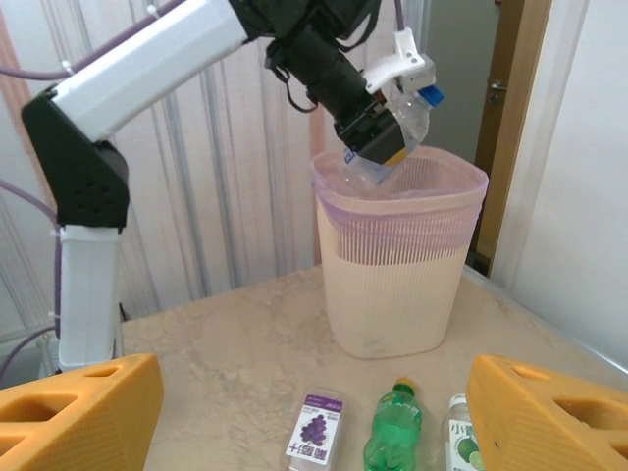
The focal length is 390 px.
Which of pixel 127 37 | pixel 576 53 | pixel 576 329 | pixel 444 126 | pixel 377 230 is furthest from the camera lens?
pixel 444 126

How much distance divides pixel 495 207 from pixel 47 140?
84.3cm

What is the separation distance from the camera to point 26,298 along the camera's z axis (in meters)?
0.729

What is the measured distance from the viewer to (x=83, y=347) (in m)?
0.443

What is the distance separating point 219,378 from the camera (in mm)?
631

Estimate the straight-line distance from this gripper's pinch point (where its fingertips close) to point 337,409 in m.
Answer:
0.477

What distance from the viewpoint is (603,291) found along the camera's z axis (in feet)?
2.292

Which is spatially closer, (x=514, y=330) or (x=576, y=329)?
(x=514, y=330)

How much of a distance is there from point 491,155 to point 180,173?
75.53 inches

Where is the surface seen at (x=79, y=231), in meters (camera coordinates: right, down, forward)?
(-0.232, -0.002, 0.384)

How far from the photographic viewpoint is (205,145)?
0.763 meters

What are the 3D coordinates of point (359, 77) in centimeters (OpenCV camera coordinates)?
(5.4, -17.7, 43.6)

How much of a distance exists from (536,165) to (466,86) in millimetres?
1778

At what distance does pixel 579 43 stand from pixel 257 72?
56.4 centimetres

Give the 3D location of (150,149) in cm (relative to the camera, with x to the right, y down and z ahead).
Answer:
(-30.1, -15.6, 72.0)

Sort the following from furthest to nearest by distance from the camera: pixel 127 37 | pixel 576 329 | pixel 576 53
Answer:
pixel 576 329
pixel 576 53
pixel 127 37

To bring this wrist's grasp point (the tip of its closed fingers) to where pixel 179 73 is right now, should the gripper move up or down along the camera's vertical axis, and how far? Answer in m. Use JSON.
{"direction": "up", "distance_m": 0.184}

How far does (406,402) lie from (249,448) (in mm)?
221

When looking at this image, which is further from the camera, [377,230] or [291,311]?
[291,311]

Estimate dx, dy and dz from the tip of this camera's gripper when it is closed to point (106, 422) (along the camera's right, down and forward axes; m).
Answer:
(-0.039, 0.002, -0.022)

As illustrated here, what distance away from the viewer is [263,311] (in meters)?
0.777

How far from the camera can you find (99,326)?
440 millimetres

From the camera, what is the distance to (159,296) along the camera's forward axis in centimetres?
85.0

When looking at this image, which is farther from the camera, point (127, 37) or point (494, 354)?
point (494, 354)

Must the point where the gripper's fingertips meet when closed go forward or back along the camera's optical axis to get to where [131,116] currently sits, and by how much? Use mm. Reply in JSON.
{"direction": "forward", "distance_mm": 272}

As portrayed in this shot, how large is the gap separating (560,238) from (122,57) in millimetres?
794

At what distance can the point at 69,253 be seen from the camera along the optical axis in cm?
39.2
